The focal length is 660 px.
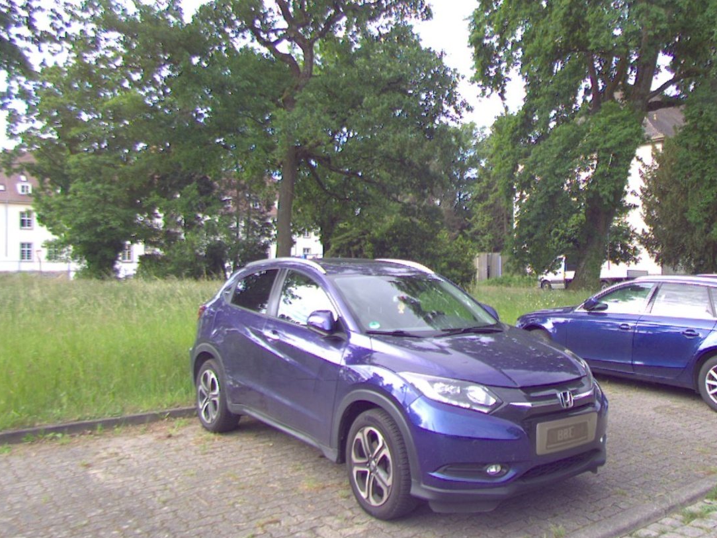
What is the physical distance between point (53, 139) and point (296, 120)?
34.4 metres

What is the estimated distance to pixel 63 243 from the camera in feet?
154

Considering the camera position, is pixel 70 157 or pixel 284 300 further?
pixel 70 157

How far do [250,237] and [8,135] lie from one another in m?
18.2

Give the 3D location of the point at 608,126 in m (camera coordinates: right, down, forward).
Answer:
(8.67, -4.76, 21.90)

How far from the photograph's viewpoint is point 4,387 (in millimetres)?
6533

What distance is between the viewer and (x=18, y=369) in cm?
679

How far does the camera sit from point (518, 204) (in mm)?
26896

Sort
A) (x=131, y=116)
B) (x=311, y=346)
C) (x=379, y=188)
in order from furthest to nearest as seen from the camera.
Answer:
1. (x=379, y=188)
2. (x=131, y=116)
3. (x=311, y=346)

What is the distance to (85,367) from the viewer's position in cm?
724

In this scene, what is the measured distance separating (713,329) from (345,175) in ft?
78.0

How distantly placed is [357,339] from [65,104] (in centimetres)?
4561

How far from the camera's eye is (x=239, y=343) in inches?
226

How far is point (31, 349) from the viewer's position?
7522 mm

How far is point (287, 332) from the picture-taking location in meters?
5.14

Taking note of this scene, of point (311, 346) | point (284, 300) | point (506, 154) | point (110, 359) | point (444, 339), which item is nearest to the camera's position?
point (444, 339)

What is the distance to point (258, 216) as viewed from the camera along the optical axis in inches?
1864

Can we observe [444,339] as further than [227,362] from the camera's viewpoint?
No

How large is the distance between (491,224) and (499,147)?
36.2 metres

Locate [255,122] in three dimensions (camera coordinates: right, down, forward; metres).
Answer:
(-4.21, -5.91, 28.10)

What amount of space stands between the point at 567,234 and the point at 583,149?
22.9 m

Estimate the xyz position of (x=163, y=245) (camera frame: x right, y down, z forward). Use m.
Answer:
(-14.00, -1.66, 49.75)

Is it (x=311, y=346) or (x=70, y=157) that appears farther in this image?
(x=70, y=157)
